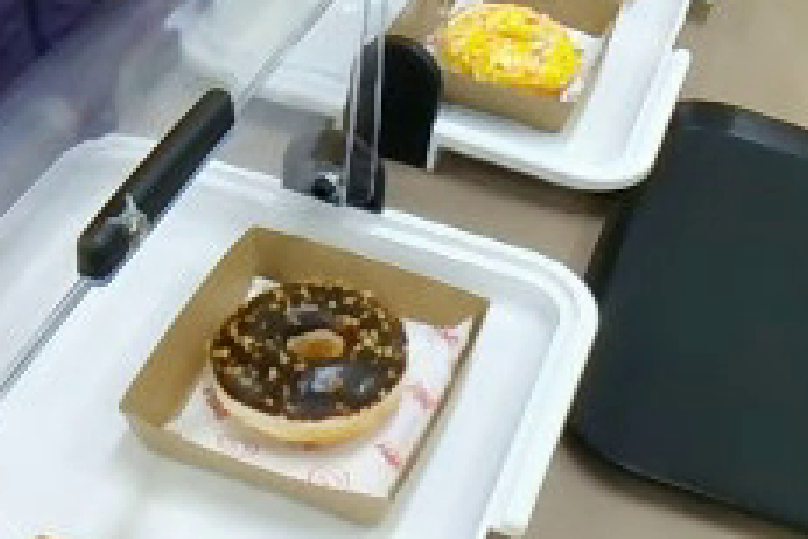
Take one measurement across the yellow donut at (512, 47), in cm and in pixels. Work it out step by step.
Real size: about 9.2 cm
Edges: (438, 33), (580, 57)
Size in the image = sqrt((580 - 438)^2 + (57 - 33)^2) = 144 px
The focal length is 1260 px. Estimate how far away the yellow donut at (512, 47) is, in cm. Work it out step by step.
Distance = focal length * real size / size in the image = 1260 * 9.2 / 144 = 80.5 cm
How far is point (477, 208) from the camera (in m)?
0.723
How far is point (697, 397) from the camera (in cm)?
64.6
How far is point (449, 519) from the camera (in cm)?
55.9
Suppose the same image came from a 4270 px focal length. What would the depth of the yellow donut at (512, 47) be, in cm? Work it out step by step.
Distance = focal length * real size / size in the image = 4270 * 9.2 / 144 = 272.8 cm
